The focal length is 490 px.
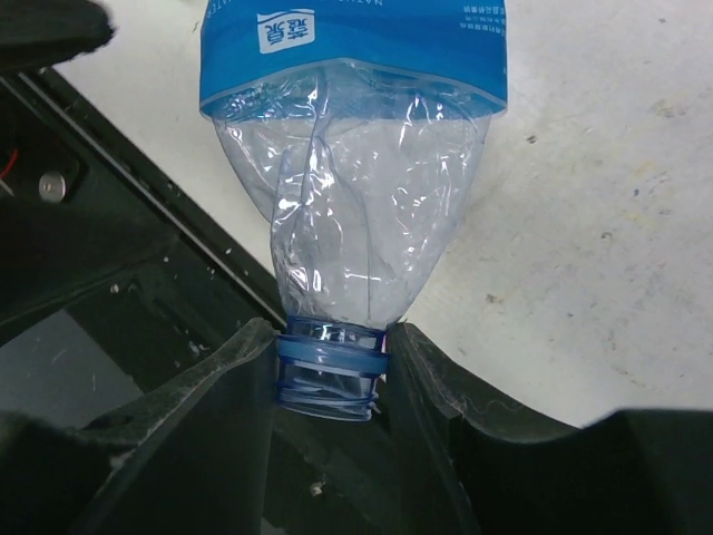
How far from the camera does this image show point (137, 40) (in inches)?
15.30

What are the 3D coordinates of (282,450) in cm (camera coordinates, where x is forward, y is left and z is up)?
(38.7, 6.0, -14.7)

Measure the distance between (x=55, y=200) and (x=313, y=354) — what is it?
0.40 metres

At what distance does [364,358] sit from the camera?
0.406ft

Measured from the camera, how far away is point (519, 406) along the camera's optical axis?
0.08 m

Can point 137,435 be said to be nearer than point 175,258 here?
Yes

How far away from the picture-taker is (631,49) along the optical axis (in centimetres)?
29.7

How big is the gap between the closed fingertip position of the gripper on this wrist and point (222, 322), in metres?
0.26

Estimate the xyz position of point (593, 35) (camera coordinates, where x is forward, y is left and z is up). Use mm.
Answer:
(301, -146, 144)

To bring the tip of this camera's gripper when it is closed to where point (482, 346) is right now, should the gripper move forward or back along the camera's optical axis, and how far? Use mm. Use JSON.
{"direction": "forward", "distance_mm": 190}

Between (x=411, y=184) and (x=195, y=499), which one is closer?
(x=195, y=499)

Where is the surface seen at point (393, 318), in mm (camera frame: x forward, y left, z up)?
(131, -10, -14)

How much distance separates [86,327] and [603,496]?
473 mm

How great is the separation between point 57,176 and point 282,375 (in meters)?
0.40

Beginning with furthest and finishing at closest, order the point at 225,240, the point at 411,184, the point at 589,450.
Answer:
the point at 225,240 → the point at 411,184 → the point at 589,450

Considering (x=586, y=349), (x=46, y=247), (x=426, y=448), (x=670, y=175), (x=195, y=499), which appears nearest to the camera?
(x=195, y=499)

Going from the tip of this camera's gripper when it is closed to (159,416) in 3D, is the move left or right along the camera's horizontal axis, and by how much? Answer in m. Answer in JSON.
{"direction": "left", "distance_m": 0.022}

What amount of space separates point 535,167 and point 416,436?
268 millimetres

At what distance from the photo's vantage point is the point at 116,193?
1.347 feet

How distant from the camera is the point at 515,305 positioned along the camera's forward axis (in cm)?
33.0

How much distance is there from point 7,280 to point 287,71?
0.437 feet

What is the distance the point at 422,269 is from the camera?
0.13 meters

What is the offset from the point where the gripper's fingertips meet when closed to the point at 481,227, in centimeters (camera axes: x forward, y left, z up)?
(18.1, -9.3, 4.5)

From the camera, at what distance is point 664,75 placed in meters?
0.29

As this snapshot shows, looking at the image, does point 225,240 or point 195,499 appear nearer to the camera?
point 195,499

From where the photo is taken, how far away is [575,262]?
31.7cm

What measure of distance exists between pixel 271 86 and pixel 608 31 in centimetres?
26.6
